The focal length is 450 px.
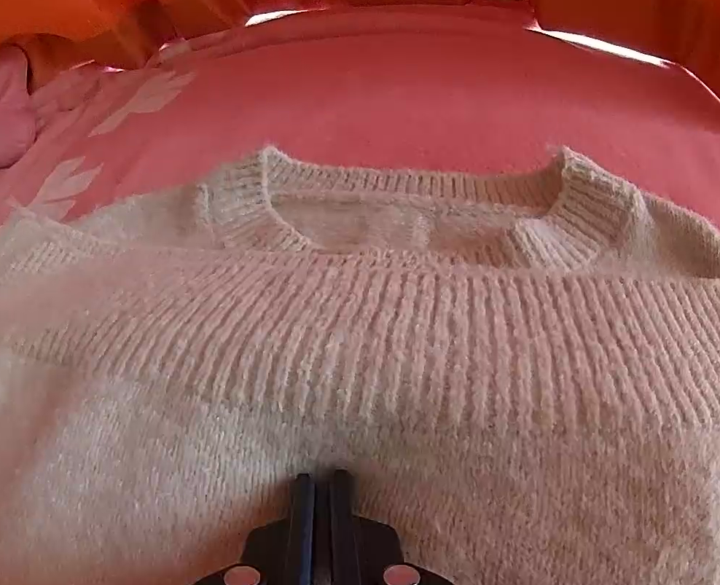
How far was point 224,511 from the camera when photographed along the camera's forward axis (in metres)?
0.093

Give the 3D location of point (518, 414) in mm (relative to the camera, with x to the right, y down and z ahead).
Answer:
(38, 28, 100)

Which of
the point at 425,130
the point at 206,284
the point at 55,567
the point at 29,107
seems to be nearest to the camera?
the point at 55,567

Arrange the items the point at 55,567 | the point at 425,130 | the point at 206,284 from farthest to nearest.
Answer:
the point at 425,130 > the point at 206,284 > the point at 55,567

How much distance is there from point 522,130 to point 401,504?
19.9 centimetres

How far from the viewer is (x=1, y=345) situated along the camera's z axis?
0.131 m

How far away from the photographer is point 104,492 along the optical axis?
0.308 ft

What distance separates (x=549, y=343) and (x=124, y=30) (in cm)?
47.4

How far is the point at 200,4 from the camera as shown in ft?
1.135

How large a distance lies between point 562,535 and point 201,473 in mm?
88

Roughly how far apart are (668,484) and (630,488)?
1.1cm

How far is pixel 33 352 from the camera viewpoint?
0.127 metres

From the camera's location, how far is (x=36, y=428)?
10.7cm

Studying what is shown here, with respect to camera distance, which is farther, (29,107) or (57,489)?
(29,107)

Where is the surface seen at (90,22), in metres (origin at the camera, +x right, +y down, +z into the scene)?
(-0.249, -0.283, 0.324)

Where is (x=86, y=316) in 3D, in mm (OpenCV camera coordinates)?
(-95, 5, 136)

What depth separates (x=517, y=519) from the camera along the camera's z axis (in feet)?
0.281

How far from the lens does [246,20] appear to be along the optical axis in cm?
38.2

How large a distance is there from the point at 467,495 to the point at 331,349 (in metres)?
0.051

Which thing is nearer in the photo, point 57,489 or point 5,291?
point 57,489

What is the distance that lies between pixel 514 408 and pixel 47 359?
146 mm

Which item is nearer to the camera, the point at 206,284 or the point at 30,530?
the point at 30,530

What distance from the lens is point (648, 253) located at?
0.458ft
